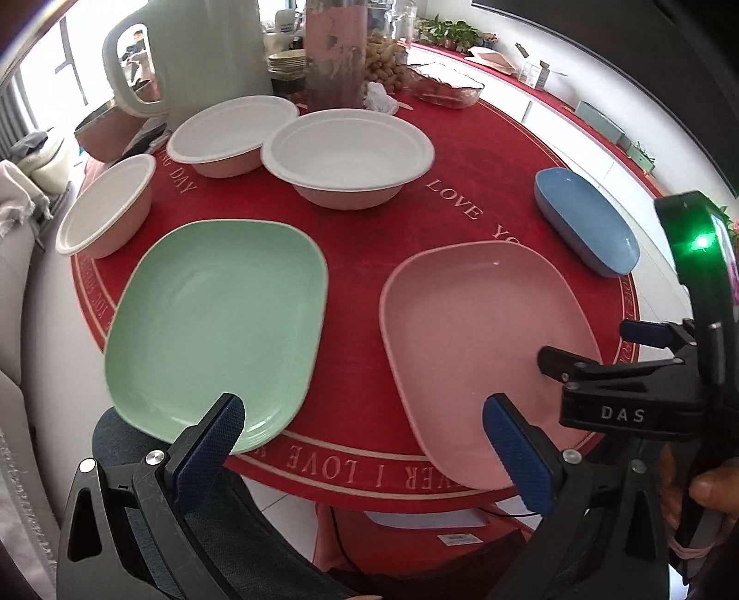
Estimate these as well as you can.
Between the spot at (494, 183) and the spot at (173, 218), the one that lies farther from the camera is the spot at (494, 183).
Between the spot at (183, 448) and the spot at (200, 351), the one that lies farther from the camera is the spot at (200, 351).
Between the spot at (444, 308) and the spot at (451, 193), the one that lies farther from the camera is the spot at (451, 193).
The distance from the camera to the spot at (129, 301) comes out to 5 inches.
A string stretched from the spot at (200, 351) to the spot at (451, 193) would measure 10 inches.
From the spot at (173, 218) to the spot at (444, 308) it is 10 inches.
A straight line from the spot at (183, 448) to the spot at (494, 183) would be 13 inches long.
